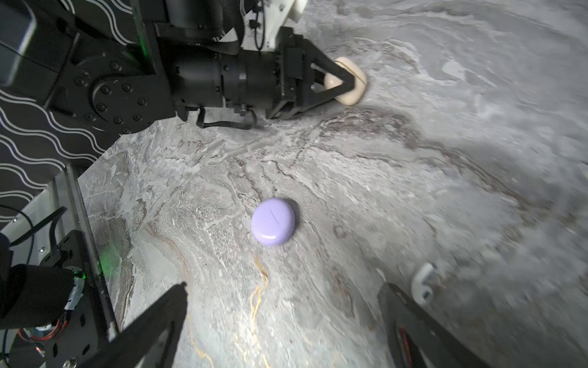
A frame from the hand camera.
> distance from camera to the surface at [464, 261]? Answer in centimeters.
The camera sees the surface at [464, 261] at a depth of 16.9 cm.
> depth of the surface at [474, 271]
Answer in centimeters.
From the lens, the surface at [474, 271] is about 16.4 cm away.
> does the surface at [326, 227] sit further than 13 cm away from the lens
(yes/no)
Yes
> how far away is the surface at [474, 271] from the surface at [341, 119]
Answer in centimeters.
Straight-line distance, the surface at [341, 119] to the surface at [474, 271]: 19.6 cm.
